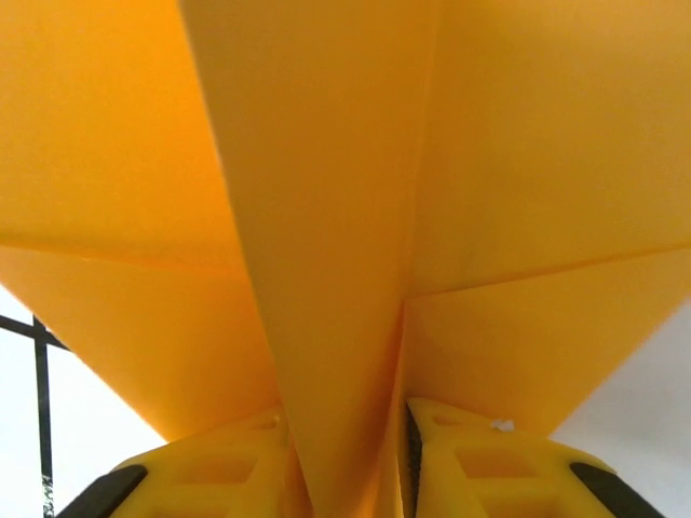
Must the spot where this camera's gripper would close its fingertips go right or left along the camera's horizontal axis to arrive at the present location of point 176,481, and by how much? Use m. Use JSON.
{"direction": "left", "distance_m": 0.026}

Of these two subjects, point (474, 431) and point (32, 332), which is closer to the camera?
point (474, 431)

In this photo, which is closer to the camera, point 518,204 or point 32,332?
point 518,204

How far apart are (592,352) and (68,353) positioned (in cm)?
12.4

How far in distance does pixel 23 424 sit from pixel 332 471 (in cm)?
10.5

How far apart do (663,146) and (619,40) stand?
0.059 feet

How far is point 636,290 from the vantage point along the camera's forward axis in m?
0.07

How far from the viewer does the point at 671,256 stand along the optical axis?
0.233 ft

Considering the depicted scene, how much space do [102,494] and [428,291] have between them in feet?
0.20

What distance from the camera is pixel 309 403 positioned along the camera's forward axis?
0.218 feet

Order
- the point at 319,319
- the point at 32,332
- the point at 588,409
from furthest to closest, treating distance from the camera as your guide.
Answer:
the point at 32,332 > the point at 588,409 > the point at 319,319

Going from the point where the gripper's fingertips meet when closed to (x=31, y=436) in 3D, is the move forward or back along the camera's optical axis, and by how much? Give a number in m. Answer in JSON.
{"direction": "forward", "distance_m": 0.032}

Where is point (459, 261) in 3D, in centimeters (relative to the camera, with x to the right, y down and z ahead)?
(2.2, 0.0, 8.0)

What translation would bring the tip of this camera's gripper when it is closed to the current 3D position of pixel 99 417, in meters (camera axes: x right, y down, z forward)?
(-0.069, 0.008, 0.023)

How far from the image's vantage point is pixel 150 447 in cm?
11.5

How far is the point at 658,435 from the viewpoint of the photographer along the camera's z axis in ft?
0.27

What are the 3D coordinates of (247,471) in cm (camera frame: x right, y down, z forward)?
(-1.5, 3.2, 6.6)

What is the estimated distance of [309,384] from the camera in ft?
0.21

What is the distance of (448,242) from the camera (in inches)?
3.13

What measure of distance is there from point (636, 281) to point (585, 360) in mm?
17

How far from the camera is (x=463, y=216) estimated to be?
7.8cm

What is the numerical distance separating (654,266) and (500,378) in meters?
0.03

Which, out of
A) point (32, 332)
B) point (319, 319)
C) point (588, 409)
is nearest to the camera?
point (319, 319)

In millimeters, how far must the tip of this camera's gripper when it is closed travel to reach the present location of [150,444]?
61

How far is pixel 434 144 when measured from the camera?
7.4cm

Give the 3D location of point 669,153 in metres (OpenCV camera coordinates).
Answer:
(0.052, -0.018, 0.067)

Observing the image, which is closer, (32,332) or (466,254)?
(466,254)
